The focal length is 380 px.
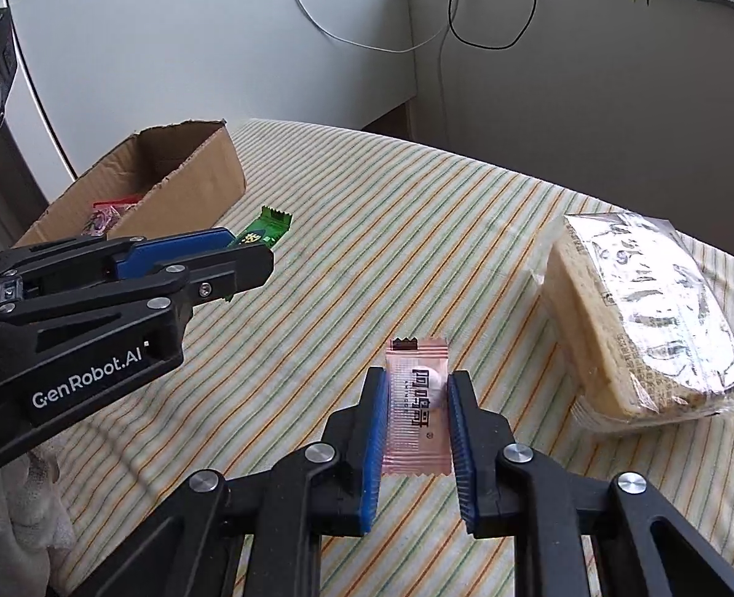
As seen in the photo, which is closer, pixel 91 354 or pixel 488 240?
pixel 91 354

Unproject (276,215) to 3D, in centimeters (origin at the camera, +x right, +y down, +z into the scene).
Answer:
(-4.2, -3.8, 16.9)

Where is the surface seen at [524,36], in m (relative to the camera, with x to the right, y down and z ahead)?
(0.239, -0.420, 0.462)

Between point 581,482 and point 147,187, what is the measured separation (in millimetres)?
432

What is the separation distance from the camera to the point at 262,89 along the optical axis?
1.457ft

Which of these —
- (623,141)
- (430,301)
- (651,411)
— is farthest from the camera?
(623,141)

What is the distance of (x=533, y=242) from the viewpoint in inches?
8.34

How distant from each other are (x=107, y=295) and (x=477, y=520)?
11.0 centimetres

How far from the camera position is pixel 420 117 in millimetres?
715

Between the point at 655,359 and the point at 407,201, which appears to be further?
the point at 407,201

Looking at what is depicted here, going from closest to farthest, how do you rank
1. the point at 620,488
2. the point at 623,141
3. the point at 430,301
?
the point at 620,488, the point at 430,301, the point at 623,141

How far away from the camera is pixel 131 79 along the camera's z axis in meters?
0.301

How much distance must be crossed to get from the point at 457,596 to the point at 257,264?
0.500 ft

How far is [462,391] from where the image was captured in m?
0.105

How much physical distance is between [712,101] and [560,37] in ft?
0.845

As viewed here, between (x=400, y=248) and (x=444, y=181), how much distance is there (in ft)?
0.244

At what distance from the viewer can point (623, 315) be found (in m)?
0.125

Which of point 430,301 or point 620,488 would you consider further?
point 430,301

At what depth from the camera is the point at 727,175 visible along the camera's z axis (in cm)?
35.9

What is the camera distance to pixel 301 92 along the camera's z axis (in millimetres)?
496

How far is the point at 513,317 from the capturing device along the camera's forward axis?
0.183 m

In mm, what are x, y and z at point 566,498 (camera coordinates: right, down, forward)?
(37, 39, 58)

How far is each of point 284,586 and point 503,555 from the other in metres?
0.110
